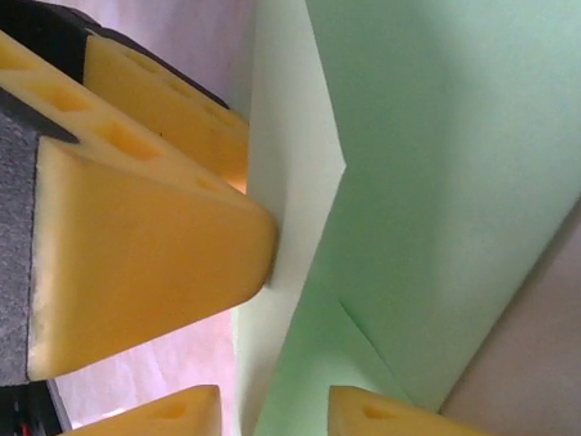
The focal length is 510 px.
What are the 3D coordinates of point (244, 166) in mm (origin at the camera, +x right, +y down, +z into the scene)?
(-11, -12, 117)

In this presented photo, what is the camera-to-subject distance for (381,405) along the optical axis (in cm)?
8.1

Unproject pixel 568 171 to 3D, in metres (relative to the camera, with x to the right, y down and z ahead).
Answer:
(0.039, -0.006, 0.071)

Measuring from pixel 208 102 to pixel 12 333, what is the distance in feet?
0.256

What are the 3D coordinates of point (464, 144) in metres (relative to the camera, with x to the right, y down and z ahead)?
(0.028, -0.012, 0.084)

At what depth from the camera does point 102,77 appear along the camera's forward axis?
0.388ft

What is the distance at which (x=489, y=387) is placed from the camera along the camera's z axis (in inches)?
3.23

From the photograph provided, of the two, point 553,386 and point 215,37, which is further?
point 215,37

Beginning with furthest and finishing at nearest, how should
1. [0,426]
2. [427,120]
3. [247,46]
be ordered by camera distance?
[0,426], [247,46], [427,120]

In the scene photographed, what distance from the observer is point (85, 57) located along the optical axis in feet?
0.385

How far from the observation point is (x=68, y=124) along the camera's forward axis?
0.071 meters

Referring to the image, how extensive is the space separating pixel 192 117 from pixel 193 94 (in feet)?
0.039

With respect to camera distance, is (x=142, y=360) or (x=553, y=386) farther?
(x=142, y=360)

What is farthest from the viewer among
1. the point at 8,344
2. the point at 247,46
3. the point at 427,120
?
the point at 247,46

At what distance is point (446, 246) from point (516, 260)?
0.49 inches

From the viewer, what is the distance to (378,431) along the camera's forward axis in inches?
2.87

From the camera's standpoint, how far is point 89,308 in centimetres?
6.8

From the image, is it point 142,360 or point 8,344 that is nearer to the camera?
point 8,344

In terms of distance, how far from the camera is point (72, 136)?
66 millimetres

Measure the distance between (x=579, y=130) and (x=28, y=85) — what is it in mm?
79

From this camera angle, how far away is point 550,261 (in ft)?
0.241

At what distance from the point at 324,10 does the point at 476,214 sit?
5.6 centimetres

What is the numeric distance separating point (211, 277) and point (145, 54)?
0.081 metres
